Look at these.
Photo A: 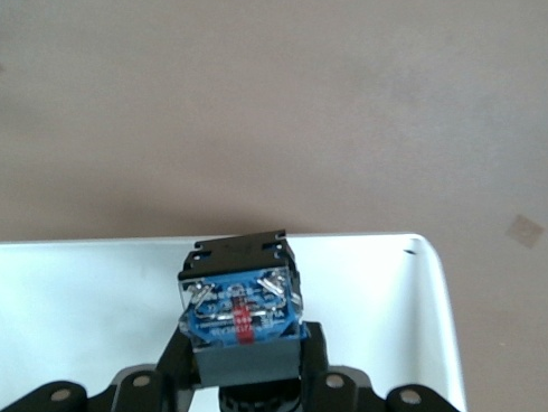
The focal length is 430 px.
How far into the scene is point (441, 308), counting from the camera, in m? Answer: 0.204 m.
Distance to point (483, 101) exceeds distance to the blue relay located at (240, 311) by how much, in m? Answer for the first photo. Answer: 0.264 m.
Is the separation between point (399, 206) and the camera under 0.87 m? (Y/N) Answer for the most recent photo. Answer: Y.
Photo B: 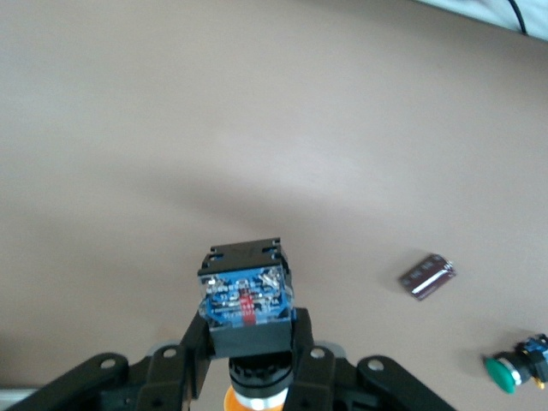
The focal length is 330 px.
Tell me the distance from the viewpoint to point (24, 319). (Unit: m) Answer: 0.398 m.
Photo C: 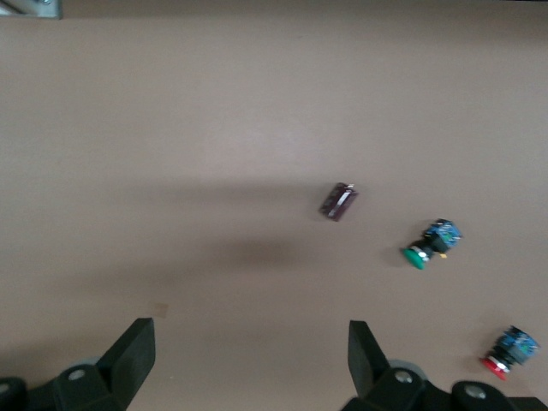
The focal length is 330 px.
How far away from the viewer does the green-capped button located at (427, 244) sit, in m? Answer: 0.483 m.
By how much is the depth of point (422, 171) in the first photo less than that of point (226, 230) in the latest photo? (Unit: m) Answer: 0.072 m.
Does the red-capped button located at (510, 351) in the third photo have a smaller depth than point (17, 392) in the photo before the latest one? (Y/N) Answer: N.
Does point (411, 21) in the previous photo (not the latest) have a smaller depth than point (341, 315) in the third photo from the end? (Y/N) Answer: N.
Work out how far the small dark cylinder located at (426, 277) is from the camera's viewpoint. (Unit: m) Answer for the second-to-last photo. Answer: 0.359 m.
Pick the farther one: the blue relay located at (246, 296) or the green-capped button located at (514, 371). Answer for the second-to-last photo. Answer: The green-capped button.
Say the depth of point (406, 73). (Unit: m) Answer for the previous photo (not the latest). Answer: 0.360 m.
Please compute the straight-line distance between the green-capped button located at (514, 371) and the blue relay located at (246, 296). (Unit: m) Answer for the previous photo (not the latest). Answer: 0.376 m.
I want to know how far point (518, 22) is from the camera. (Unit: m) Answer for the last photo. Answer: 0.460 m.
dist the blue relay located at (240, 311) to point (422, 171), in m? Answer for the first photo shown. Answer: 0.324 m.
